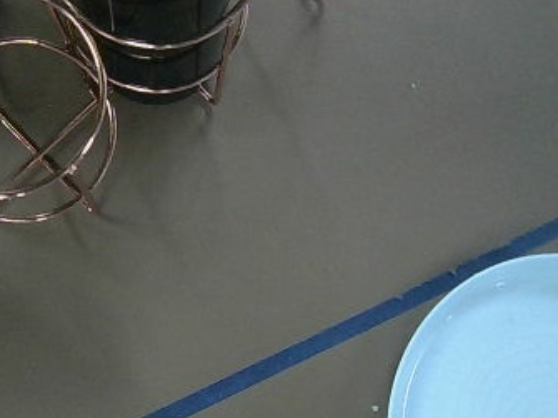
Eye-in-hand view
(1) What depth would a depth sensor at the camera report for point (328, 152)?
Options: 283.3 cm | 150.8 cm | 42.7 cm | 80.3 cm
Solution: 42.7 cm
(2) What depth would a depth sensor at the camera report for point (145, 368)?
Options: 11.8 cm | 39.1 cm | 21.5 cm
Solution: 39.1 cm
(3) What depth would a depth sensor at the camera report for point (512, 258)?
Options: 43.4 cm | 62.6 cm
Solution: 43.4 cm
